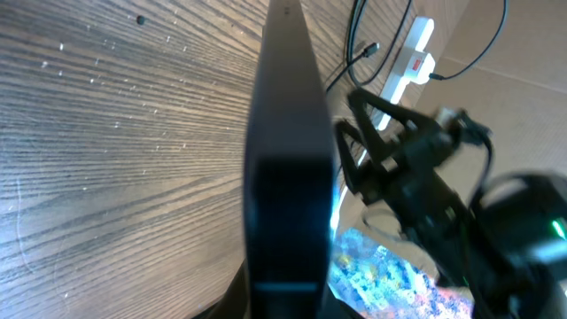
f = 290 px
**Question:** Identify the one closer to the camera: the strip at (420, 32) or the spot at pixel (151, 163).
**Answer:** the spot at pixel (151, 163)

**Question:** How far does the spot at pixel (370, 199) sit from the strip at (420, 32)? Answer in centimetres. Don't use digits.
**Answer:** thirty-five centimetres

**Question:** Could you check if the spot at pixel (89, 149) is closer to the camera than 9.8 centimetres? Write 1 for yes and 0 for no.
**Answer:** 0

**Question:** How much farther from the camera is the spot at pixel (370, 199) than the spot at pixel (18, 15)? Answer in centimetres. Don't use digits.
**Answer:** eighteen centimetres

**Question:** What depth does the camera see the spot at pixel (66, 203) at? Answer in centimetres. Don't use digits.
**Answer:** sixteen centimetres

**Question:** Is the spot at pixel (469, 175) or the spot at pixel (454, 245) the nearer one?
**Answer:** the spot at pixel (454, 245)

